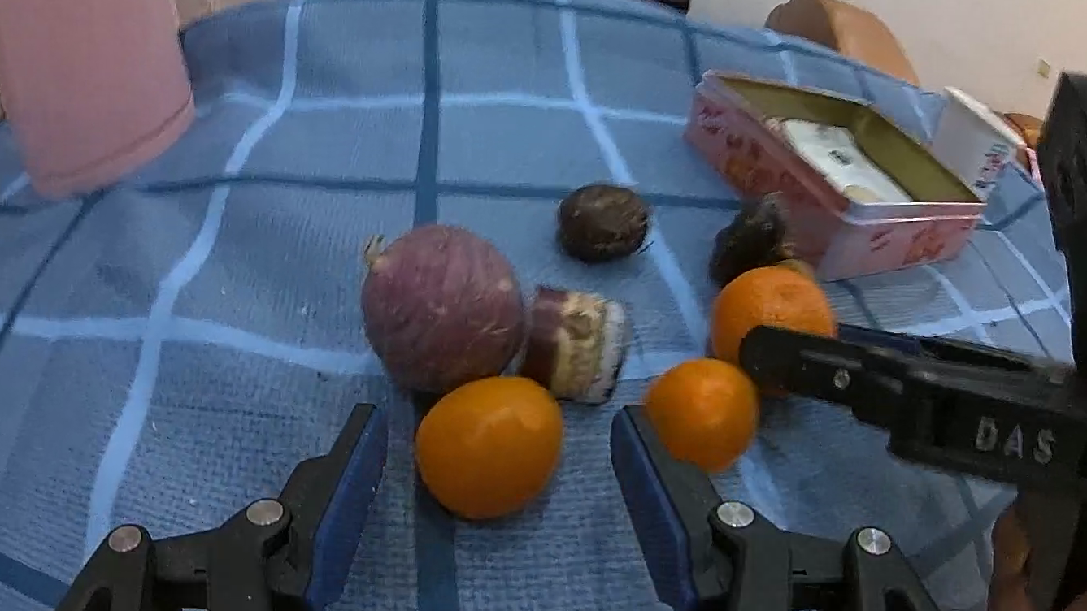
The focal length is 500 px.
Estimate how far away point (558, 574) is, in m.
0.116
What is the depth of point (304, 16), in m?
0.314
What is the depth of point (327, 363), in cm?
15.9
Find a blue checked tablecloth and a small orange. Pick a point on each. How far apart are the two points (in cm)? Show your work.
Blue checked tablecloth: at (295, 182), depth ≈ 23.1 cm
Small orange: at (490, 445), depth ≈ 11.4 cm
Offset across the image ≈ 13.2 cm
Depth offset = 23.1 - 11.4 = 11.7 cm
Distance = √(offset across the image² + depth offset²) = √(13.2² + 11.7²) = 17.6 cm
